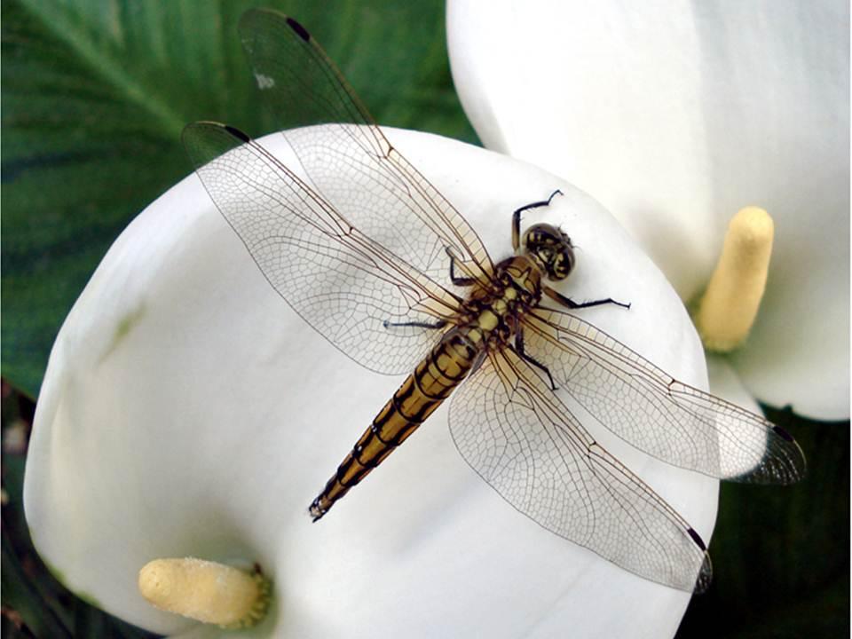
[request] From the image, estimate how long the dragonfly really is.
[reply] 0.078 metres
